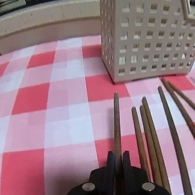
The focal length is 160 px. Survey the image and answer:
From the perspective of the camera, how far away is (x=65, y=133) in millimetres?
173

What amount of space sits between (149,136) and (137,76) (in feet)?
0.322

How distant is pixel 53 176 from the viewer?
0.450 feet

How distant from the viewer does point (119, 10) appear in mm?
153

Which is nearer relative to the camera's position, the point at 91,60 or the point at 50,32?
the point at 91,60

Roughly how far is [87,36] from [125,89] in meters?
0.212

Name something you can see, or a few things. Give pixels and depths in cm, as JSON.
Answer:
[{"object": "loose chopsticks", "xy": [172, 133], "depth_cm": 16.2}, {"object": "bench", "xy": [22, 107], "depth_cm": 20.9}, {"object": "caddy", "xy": [146, 34], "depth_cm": 17.9}]

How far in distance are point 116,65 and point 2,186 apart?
20.1 centimetres

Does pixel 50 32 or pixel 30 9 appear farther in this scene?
pixel 50 32

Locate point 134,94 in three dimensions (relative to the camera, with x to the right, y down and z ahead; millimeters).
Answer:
(50, -4, 212)

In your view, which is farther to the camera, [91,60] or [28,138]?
[91,60]

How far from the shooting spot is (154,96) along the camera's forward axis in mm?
209

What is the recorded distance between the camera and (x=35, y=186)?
0.424 feet

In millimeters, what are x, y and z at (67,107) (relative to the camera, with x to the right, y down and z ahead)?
(-38, 13, 202)

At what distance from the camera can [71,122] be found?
185mm

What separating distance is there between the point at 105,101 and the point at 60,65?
0.124 metres

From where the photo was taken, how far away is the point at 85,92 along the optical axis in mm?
221

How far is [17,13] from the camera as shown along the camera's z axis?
0.293m
